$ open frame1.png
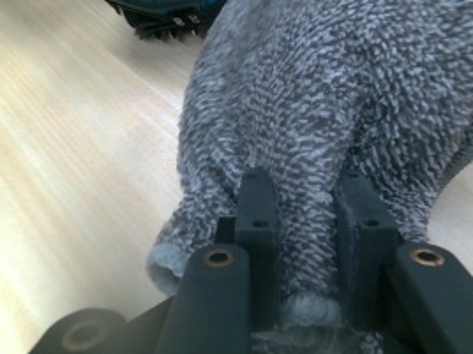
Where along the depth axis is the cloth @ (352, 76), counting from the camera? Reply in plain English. That's 8.5 centimetres.
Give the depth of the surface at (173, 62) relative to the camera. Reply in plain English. Approximately 18.8 centimetres.
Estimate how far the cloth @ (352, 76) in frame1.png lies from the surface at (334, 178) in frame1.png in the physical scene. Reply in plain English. Roughly 2.4 centimetres.
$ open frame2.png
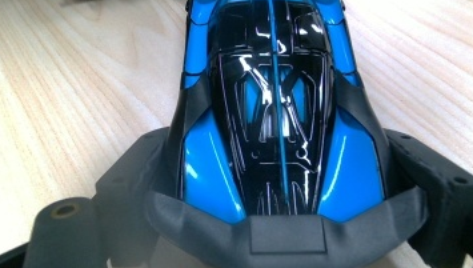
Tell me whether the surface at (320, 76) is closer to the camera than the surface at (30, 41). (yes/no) yes
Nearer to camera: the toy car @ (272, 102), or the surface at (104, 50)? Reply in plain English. That would be the toy car @ (272, 102).
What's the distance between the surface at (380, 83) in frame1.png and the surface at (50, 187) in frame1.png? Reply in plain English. Straight line: 14.4 centimetres.
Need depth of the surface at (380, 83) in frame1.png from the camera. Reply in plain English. 8.5 centimetres, roughly.
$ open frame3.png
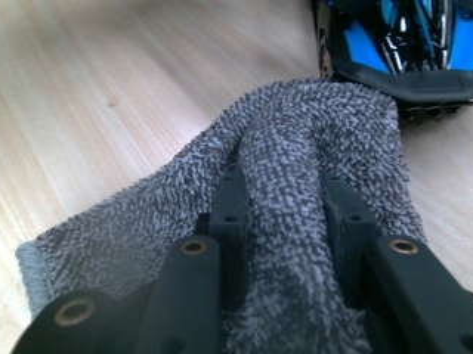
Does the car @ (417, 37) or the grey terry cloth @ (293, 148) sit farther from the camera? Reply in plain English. It's the car.
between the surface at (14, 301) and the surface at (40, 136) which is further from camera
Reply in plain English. The farther one is the surface at (40, 136).
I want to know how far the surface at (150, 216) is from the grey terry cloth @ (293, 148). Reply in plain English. 4.9 centimetres
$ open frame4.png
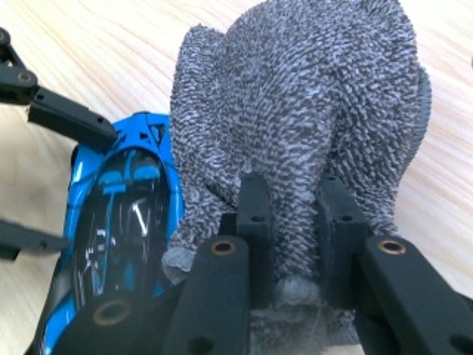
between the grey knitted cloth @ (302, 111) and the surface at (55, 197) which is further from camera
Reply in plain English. Farther: the surface at (55, 197)
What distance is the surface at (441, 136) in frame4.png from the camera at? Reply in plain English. Maybe 18.2 centimetres.
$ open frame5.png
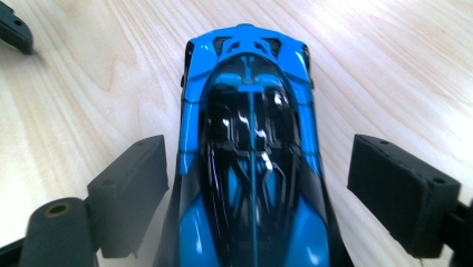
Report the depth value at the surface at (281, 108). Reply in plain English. It's 10.2 centimetres away.
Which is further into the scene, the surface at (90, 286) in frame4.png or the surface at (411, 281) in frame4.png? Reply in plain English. The surface at (90, 286) in frame4.png lies farther out.
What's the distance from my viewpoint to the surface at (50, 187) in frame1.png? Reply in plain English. Somewhere near 17.1 centimetres.
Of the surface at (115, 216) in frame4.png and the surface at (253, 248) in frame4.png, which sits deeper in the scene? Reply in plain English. The surface at (115, 216) in frame4.png is further.
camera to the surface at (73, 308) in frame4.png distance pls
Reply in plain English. The surface at (73, 308) in frame4.png sits about 14.1 centimetres away.
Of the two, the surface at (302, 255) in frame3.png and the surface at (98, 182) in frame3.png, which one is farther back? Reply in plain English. The surface at (98, 182) in frame3.png is farther.
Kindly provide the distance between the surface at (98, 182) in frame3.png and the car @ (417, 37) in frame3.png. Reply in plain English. My estimate is 14.0 centimetres.
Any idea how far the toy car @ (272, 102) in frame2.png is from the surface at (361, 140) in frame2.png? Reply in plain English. Somewhere around 2.5 centimetres.
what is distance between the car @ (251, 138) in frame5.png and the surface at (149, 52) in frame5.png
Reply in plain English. It's about 11.6 centimetres.
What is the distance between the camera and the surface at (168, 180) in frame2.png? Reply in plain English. Maybe 7.3 centimetres.
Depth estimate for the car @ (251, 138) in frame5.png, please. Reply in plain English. Around 8.0 centimetres.
